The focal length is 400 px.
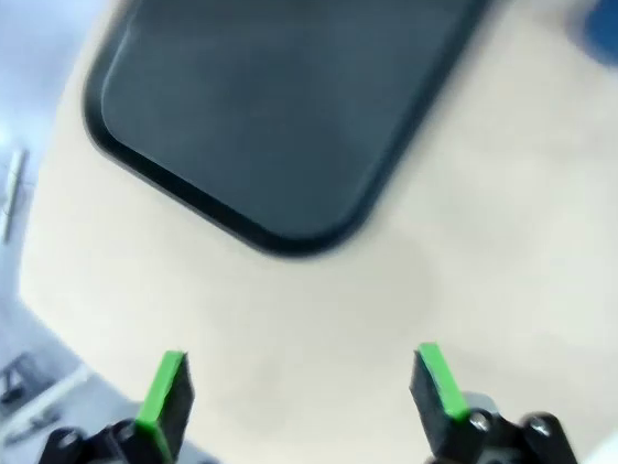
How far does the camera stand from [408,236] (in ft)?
0.855

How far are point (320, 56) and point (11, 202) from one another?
1861mm

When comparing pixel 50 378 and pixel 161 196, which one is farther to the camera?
pixel 50 378

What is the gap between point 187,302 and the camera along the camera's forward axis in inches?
12.13

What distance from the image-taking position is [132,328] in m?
0.328

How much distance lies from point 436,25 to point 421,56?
25mm

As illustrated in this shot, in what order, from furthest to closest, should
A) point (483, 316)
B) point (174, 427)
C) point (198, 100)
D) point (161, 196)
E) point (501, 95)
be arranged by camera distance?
point (161, 196) > point (198, 100) > point (483, 316) > point (501, 95) > point (174, 427)

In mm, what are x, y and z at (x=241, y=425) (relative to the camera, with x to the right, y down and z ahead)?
(-59, 169, 317)

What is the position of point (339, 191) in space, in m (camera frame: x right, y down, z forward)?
(0.020, -0.027, 0.263)

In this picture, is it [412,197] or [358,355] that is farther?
[358,355]

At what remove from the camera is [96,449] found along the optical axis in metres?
0.084

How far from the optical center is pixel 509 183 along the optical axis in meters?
0.239

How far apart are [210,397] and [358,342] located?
0.142 metres

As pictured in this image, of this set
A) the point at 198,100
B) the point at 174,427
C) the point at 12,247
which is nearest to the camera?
the point at 174,427

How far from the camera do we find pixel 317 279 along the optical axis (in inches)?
11.02

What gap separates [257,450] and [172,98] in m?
0.306

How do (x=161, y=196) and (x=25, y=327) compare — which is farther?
(x=25, y=327)

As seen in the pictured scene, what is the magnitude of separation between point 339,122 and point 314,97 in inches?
0.97

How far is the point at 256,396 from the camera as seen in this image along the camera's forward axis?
1.011 ft

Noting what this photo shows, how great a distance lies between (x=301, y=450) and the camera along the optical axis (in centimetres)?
30.8

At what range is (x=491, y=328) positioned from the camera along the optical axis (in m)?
0.256

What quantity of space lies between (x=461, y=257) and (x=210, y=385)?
0.227 meters

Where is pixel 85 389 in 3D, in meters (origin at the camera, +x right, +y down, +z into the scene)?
(-1.036, 0.722, 1.543)
